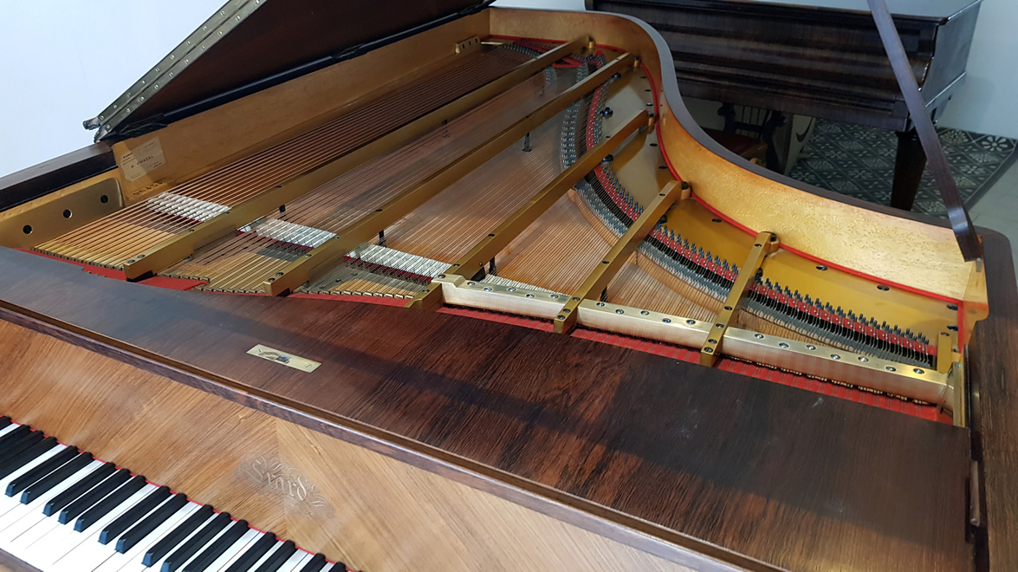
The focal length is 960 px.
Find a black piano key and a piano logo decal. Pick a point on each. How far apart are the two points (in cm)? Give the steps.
Black piano key: at (109, 503), depth ≈ 86.7 cm
Piano logo decal: at (285, 484), depth ≈ 79.8 cm
Gap across the image ≈ 17.7 cm
Depth gap = 86.7 - 79.8 = 6.9 cm
Distance = sqrt(gap across the image^2 + depth gap^2) = sqrt(17.7^2 + 6.9^2) = 19.0 cm
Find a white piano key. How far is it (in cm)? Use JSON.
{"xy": [172, 549], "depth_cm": 83.5}
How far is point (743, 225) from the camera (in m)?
1.18
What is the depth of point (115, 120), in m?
1.12
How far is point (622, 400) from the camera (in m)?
0.75
